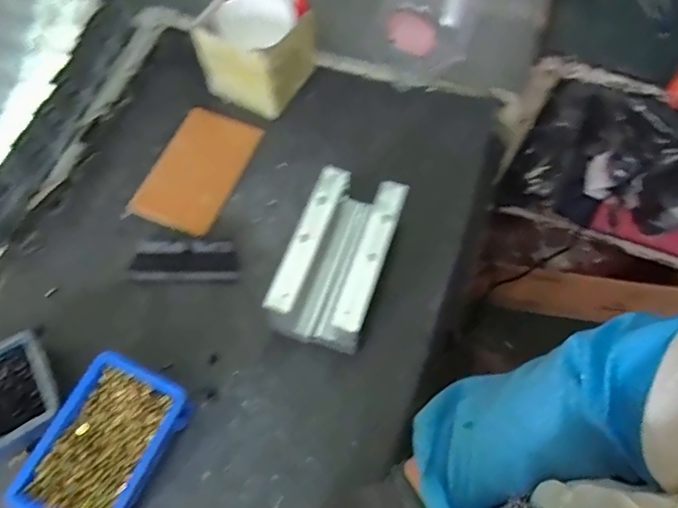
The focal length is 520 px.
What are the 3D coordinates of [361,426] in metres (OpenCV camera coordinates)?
(0.024, 0.180, 0.545)

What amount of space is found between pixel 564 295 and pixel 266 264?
95.7cm

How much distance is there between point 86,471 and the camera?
1.570ft

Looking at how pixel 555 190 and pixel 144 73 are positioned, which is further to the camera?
pixel 555 190

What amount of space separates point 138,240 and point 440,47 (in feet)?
1.740

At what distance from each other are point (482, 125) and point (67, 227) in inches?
21.59

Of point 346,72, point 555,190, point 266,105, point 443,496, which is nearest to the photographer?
point 443,496

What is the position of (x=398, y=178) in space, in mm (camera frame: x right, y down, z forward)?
(72, -92, 633)

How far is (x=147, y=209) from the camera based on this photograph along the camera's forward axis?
64.4 cm

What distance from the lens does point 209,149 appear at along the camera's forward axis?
0.673 m

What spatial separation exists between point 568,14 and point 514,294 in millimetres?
682

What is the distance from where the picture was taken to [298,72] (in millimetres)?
734

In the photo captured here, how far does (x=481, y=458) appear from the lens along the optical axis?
39.9cm

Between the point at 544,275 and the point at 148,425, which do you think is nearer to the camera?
the point at 148,425

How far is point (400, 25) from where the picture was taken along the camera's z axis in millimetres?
826

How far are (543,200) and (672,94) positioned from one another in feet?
1.281

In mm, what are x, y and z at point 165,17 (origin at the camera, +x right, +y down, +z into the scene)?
(-270, -368, 815)

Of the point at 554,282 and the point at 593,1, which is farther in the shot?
the point at 554,282

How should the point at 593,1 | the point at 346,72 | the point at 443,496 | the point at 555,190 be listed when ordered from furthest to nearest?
1. the point at 555,190
2. the point at 593,1
3. the point at 346,72
4. the point at 443,496

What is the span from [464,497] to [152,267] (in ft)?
1.345

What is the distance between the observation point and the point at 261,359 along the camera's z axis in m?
0.568

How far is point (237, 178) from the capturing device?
2.217 feet

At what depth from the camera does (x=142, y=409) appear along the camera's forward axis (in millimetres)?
500
